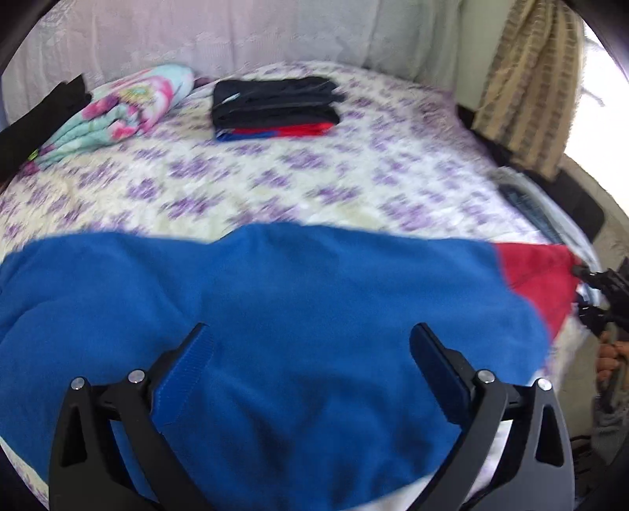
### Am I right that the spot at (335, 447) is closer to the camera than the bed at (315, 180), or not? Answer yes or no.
Yes

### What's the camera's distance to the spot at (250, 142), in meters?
0.362 m

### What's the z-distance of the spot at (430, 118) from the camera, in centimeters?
68.7 cm

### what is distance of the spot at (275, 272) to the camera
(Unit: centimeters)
15.6 cm

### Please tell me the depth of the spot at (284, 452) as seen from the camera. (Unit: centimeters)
8.6 cm

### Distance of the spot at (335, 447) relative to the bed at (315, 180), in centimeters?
27.5 cm

